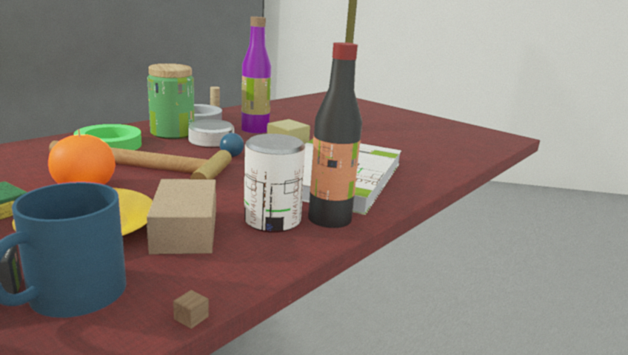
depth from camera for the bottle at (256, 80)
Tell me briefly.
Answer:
Somewhere near 96.7 cm.
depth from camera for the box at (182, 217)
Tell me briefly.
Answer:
Somewhere near 52.4 cm.
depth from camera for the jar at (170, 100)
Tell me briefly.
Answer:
Somewhere near 89.5 cm.
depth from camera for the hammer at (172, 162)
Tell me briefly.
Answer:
Somewhere near 75.8 cm.
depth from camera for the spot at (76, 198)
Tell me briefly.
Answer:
Somewhere near 47.2 cm.
